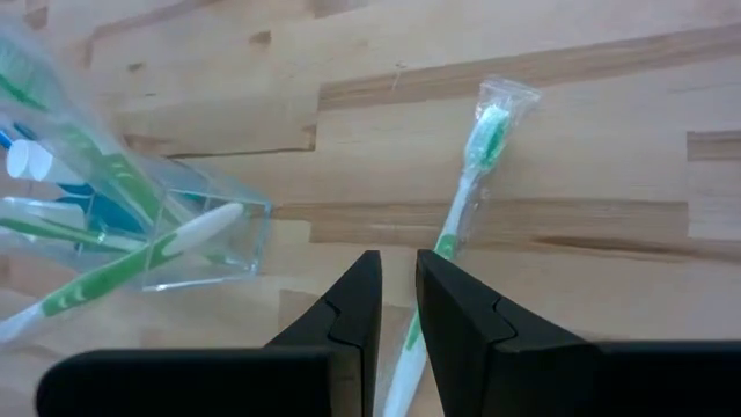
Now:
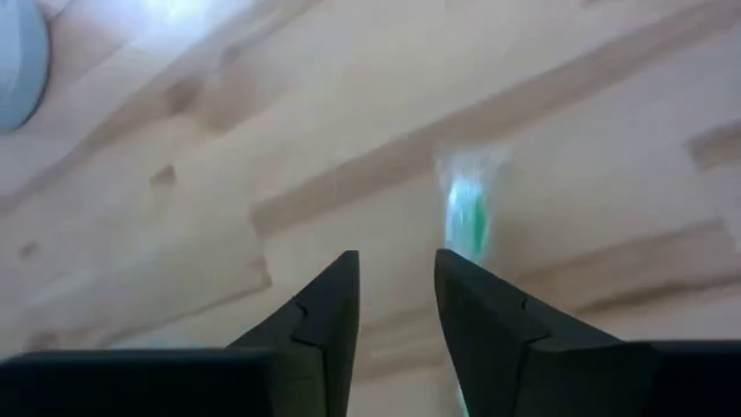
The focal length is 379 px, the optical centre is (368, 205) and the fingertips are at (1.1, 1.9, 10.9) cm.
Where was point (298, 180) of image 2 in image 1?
[366, 72]
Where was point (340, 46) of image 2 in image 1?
out of view
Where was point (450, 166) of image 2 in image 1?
[491, 95]
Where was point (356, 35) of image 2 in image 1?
out of view
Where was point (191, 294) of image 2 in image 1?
[250, 138]
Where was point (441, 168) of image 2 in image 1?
[484, 95]
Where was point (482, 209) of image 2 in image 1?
[500, 132]
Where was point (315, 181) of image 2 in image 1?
[380, 77]
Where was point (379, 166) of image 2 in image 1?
[435, 79]
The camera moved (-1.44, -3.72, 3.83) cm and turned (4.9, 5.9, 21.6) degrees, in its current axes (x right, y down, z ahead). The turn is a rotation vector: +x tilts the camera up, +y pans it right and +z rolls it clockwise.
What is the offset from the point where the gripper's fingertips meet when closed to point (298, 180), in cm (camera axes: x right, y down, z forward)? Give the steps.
In image 1: (366, 72)
Lens distortion: small
With the camera's turn undone = (366, 72) rotated by (-4.9, -5.9, -21.6) degrees = (286, 122)
Disparity in y = 122 - 180 = -58 px
Pixels from centre = 122 - 205 = -83 px
Depth = (focal length · move down - pixels from centre · move ahead) / disparity = (379 · (-3.72) - (-83) · 3.83) / (-58) = (-1409.88 - (-317.89)) / (-58) = -1091.99 / (-58) = 18.8 cm
Right of the camera = (x - centre x) · depth / focal length = (298 - 368) · 18.8 / 379 = -3.5 cm
Down from the camera = (y - centre y) · depth / focal length = (180 - 205) · 18.8 / 379 = -1.2 cm
From the fingertips = (right, down, depth) - fingertips = (-3.5, -1.2, 18.8) - (1.1, 1.9, 10.9) = (-4.6, -3.1, 7.9) cm
Between the fingers? no
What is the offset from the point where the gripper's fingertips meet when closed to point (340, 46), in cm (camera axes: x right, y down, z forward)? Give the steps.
In image 1: out of view, so can't triangulate
Depth by eye ≈ 18.3 cm
Right of the camera = (x - centre x) · depth / focal length = (340 - 368) · 18.3 / 379 = -1.4 cm
Down from the camera = (y - centre y) · depth / focal length = (46 - 205) · 18.3 / 379 = -7.7 cm
From the fingertips = (right, down, depth) - fingertips = (-1.4, -7.7, 18.3) - (1.1, 1.9, 10.9) = (-2.5, -9.6, 7.4) cm
Between the fingers? no
